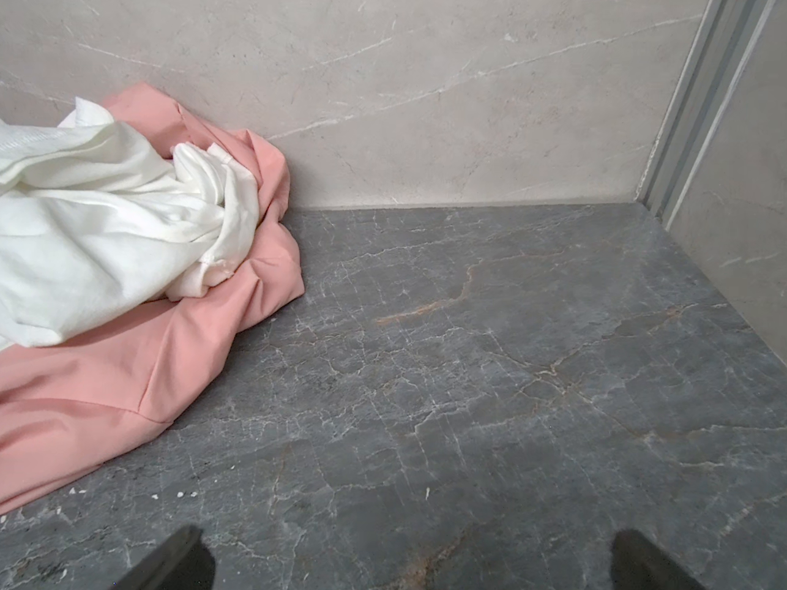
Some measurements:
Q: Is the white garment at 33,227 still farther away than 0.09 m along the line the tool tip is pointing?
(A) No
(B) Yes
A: B
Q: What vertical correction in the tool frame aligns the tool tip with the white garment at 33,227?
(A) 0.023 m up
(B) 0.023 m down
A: A
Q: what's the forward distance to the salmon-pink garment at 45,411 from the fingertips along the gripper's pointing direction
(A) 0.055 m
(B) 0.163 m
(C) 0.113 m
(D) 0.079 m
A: C
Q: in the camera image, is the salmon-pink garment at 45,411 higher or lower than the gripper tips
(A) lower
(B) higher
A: B
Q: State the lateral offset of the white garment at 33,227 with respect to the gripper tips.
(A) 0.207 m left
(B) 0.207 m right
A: A
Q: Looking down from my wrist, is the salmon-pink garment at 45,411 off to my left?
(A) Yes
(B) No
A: A
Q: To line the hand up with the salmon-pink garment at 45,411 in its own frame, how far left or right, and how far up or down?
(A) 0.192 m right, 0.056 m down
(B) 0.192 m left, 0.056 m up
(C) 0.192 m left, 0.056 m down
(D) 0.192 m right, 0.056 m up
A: C
